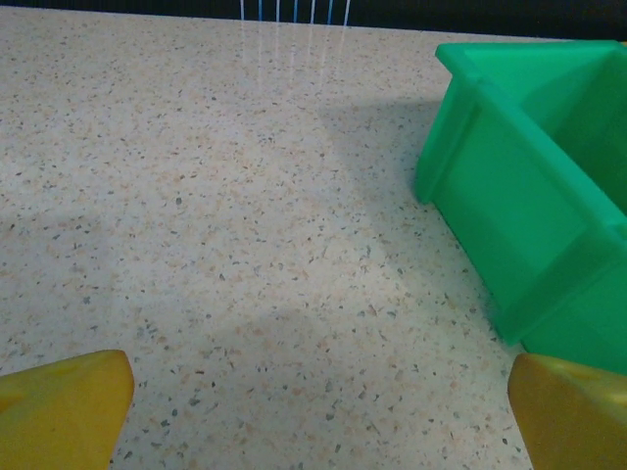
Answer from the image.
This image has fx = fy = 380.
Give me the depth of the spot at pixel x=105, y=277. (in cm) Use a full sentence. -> Measured from the camera, the spot at pixel x=105, y=277 is 17.8 centimeters away.
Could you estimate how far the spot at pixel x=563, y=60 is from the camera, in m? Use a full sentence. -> The distance from the camera to the spot at pixel x=563, y=60 is 0.211 meters.
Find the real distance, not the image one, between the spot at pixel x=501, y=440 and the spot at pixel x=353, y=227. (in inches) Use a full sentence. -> Measured point to point, the spot at pixel x=501, y=440 and the spot at pixel x=353, y=227 are 4.7 inches apart.
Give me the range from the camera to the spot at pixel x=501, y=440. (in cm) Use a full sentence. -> In camera coordinates, the spot at pixel x=501, y=440 has a depth of 15.0 centimeters.
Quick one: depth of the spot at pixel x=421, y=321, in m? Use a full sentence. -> From where the picture was taken, the spot at pixel x=421, y=321 is about 0.180 meters away.
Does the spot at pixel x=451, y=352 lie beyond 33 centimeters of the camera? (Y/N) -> N
